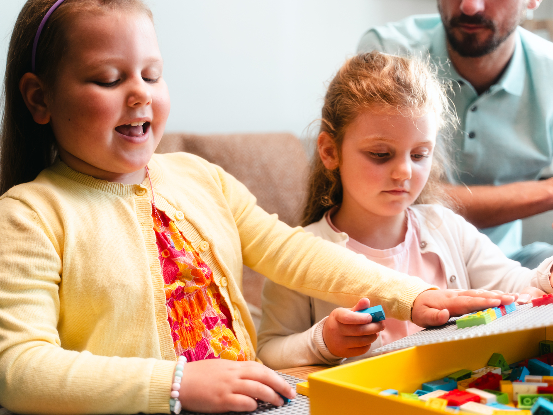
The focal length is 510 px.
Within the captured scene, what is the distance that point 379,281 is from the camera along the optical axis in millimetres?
751

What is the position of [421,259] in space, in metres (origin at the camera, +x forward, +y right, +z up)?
(0.97, 0.27, -0.10)

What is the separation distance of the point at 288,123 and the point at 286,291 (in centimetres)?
124

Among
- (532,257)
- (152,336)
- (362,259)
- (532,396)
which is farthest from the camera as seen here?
(532,257)

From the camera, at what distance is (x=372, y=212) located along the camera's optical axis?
0.98 m

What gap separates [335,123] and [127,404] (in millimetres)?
656

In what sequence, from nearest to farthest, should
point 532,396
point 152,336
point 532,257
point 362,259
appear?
point 532,396 → point 152,336 → point 362,259 → point 532,257

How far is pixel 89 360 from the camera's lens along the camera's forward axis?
548mm

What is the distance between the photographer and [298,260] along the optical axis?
2.67 feet

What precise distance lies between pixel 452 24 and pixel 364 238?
0.78m

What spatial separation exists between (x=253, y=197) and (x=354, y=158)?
0.66ft

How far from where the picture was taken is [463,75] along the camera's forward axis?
1.49m

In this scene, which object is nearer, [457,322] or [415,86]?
[457,322]

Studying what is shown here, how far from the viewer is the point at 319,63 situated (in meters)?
2.12

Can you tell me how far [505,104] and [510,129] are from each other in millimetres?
73

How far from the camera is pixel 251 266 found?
33.9 inches

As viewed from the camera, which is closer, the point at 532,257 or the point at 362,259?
the point at 362,259

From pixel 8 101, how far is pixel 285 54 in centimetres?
143

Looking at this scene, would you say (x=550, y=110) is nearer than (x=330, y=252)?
No

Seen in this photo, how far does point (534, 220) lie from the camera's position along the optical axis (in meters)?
1.69

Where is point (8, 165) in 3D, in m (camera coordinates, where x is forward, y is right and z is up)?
(0.73, -0.39, 0.06)

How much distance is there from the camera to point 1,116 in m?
0.76

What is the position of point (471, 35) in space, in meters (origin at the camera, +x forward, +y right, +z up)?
(1.41, 0.54, 0.47)
